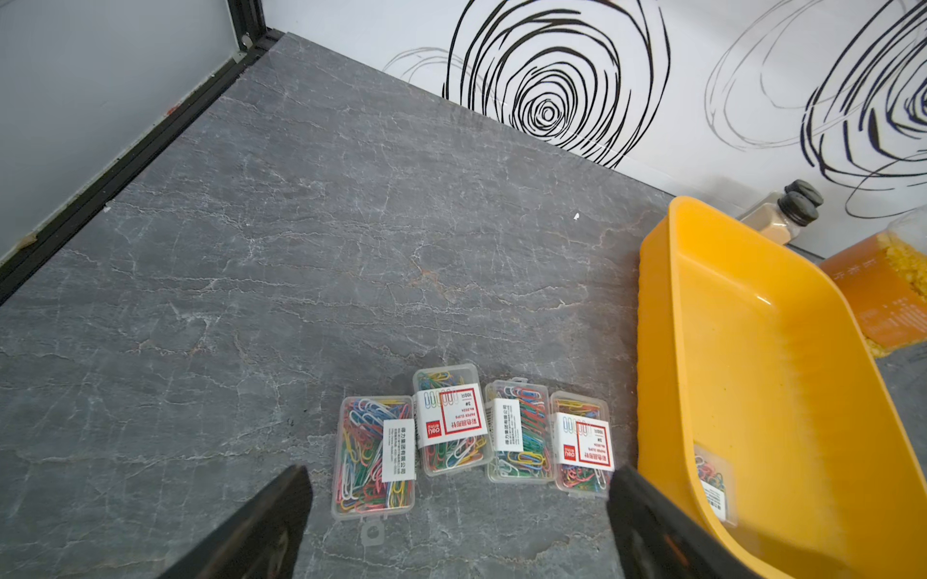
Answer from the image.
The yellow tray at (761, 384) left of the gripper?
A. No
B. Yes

A

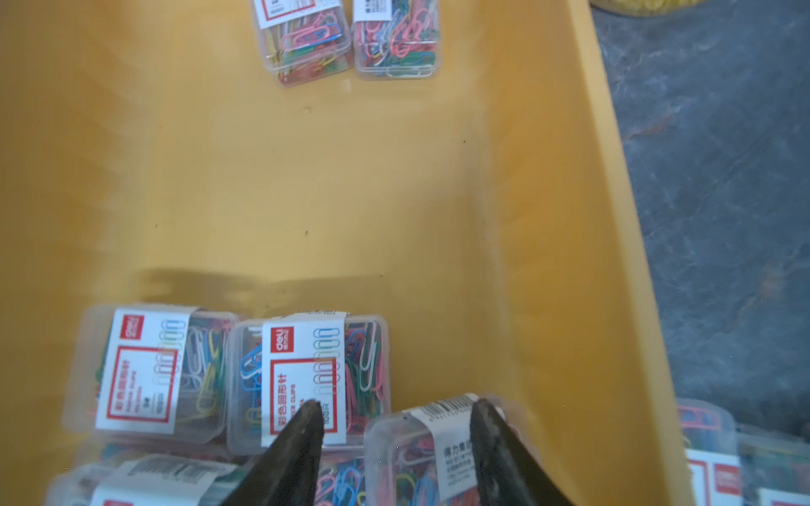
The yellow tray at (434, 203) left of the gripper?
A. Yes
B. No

B

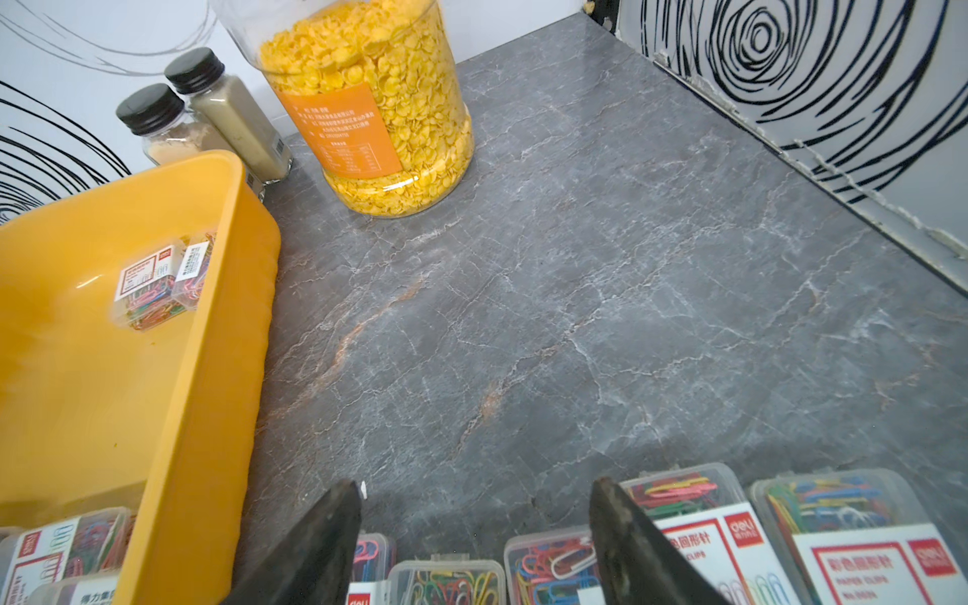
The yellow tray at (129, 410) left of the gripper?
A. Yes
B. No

A

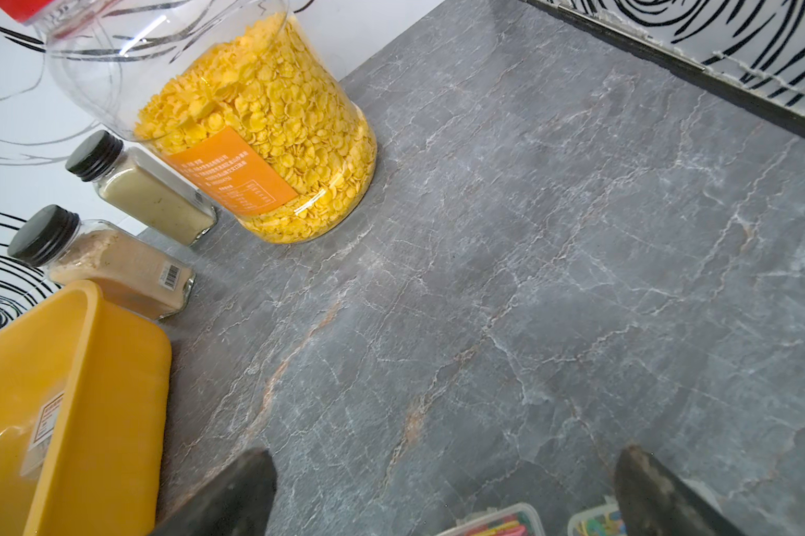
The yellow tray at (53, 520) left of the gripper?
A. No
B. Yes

B

